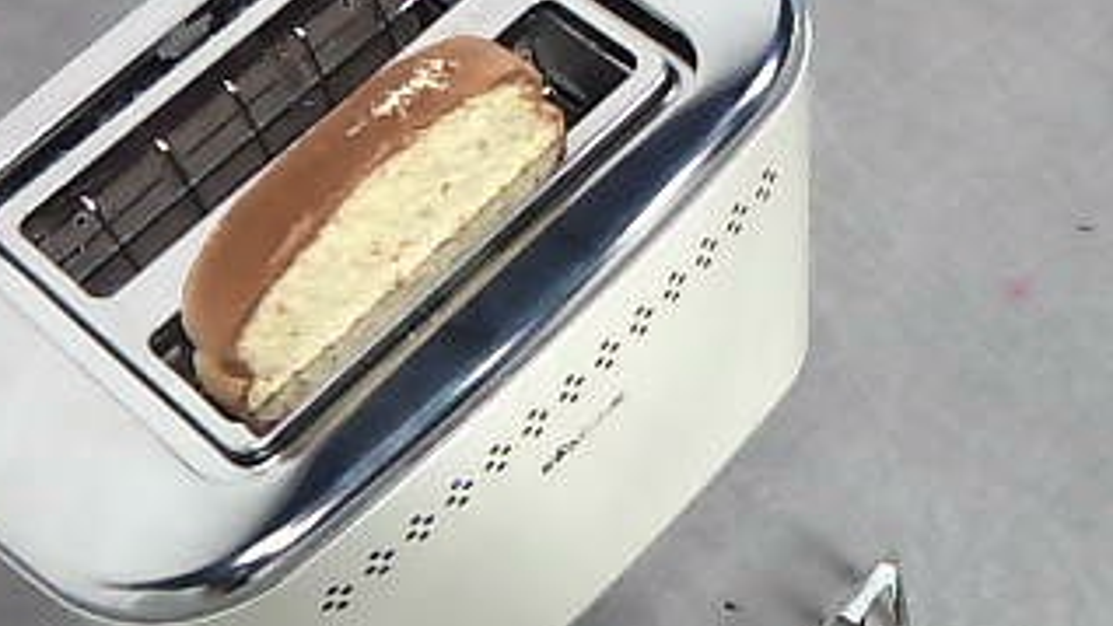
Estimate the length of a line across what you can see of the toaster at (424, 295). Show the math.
Physical span ≈ 21.4 cm
Endpoints: (147, 2), (651, 536)
Span in pixels = sqrt((651 - 147)^2 + (536 - 2)^2) = 734 px
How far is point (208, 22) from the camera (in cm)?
43.4
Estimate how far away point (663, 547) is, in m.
0.550
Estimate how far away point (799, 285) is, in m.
0.499
